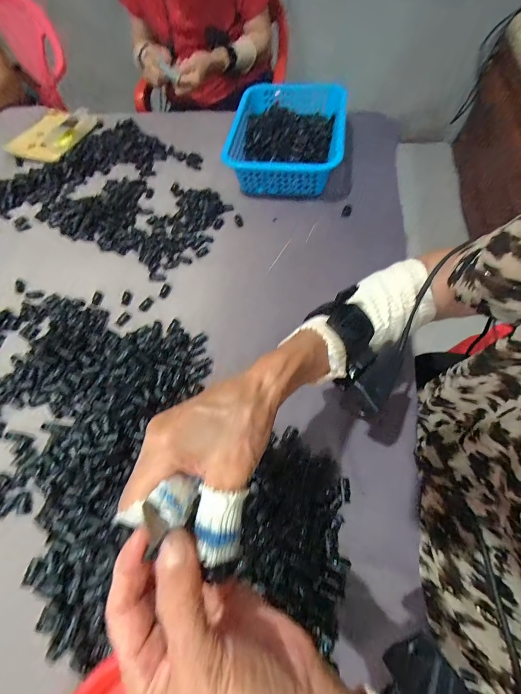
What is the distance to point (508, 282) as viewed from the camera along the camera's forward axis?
213 millimetres

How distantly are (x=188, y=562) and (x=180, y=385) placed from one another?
29.0 cm

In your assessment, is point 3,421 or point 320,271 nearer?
point 3,421

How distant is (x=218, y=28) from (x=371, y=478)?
3.652 feet

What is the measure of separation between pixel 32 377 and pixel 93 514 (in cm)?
22.0

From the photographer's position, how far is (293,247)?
1.979ft

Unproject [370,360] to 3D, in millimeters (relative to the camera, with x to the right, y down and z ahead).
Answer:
(93, 12, 259)

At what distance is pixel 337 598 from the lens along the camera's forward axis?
1.007 ft

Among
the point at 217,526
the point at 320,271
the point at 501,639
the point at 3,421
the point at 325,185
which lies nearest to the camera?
the point at 217,526

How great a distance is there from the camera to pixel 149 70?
75.7 centimetres

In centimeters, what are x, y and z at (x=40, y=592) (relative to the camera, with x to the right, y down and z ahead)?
(-23.5, 26.3, 32.6)

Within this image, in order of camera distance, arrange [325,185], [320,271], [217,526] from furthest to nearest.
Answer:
[320,271]
[325,185]
[217,526]

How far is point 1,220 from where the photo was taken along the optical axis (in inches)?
25.38

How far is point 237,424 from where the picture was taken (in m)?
0.177

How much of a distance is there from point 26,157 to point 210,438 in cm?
93.8

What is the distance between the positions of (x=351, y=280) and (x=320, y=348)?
1.509ft

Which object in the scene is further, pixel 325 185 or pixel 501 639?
pixel 325 185

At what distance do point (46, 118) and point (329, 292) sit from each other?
866mm

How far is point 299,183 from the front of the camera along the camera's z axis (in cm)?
57.3

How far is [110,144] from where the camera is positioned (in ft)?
2.373

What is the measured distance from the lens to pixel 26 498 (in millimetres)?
377

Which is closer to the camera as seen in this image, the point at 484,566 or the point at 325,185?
the point at 484,566

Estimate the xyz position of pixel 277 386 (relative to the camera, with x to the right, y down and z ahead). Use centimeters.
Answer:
(1.1, 2.6, 20.1)
